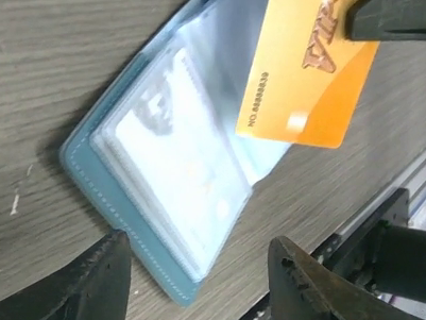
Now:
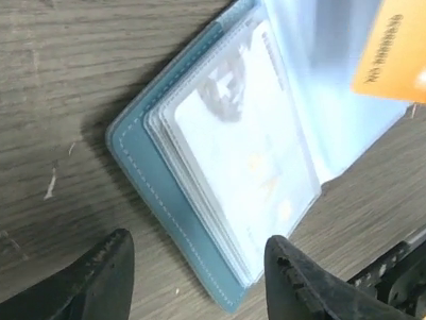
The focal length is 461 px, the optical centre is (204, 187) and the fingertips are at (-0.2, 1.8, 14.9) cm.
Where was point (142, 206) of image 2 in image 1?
[96, 216]
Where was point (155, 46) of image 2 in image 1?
[92, 76]
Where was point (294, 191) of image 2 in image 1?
[228, 193]
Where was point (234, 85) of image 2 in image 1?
[163, 104]
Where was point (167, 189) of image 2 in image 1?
[117, 198]
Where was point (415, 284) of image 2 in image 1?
[351, 270]
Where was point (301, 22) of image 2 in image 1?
[213, 48]
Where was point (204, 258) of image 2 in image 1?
[157, 259]
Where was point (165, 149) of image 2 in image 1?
[111, 162]
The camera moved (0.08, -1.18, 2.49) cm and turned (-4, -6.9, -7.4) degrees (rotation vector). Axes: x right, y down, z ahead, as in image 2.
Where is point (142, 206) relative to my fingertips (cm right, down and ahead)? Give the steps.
Same point in image 1: (96, 216)
Lens distortion: small
With the camera's turn undone = (96, 216) rotated by (4, 6.9, 7.4) degrees = (152, 173)
Disparity in y = 173 - 206 = -33 px
Pixels from centre = 173 - 187 = -14 px
Depth = (focal length * move down - pixels from centre * move ahead) / disparity = (461 * (-1.18) - (-14) * 2.49) / (-33) = (-543.98 - (-34.86)) / (-33) = -509.12 / (-33) = 15.4 cm
Right of the camera = (x - centre x) * depth / focal length = (142 - 204) * 15.4 / 461 = -2.1 cm
Down from the camera = (y - centre y) * depth / focal length = (206 - 187) * 15.4 / 461 = 0.6 cm
From the fingertips = (right, down, depth) - fingertips = (-2.1, 0.6, 15.4) - (-0.2, 1.8, 14.9) = (-1.9, -1.2, 0.5) cm
Between the fingers? maybe
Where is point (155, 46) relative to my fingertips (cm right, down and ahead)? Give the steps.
Same point in image 1: (92, 76)
Lens distortion: small
With the camera's turn undone = (92, 76) rotated by (4, 6.9, 7.4) degrees = (165, 34)
Disparity in y = 34 - 46 = -12 px
Pixels from centre = 34 - 187 = -153 px
Depth = (focal length * move down - pixels from centre * move ahead) / disparity = (461 * (-1.18) - (-153) * 2.49) / (-12) = (-543.98 - (-380.97)) / (-12) = -163.01 / (-12) = 13.6 cm
Right of the camera = (x - centre x) * depth / focal length = (155 - 204) * 13.6 / 461 = -1.4 cm
Down from the camera = (y - centre y) * depth / focal length = (46 - 187) * 13.6 / 461 = -4.2 cm
From the fingertips = (right, down, depth) - fingertips = (-1.4, -4.2, 13.6) - (-0.2, 1.8, 14.9) = (-1.2, -6.0, -1.3) cm
Between the fingers? no
